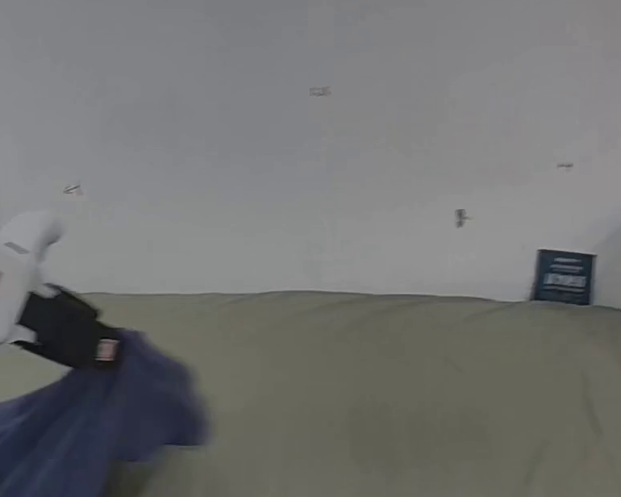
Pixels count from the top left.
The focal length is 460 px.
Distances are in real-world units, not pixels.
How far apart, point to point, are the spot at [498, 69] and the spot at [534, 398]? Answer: It comes to 768 mm.
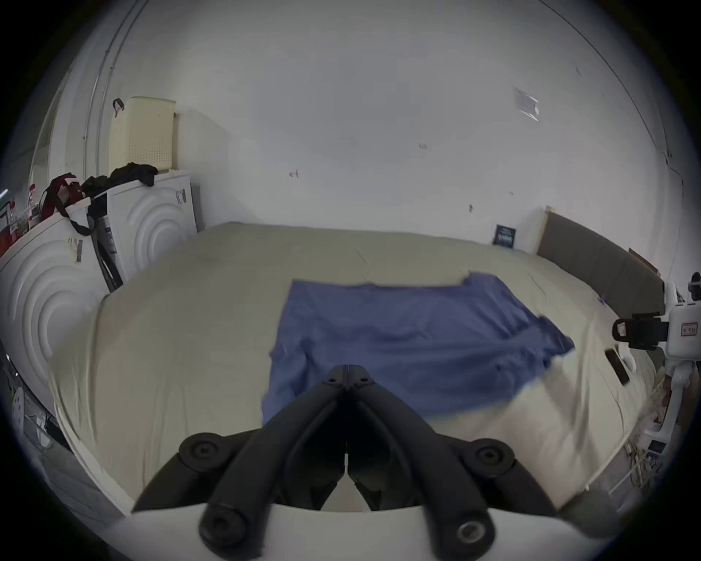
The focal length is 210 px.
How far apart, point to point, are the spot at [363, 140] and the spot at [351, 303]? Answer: It comes to 845 mm.
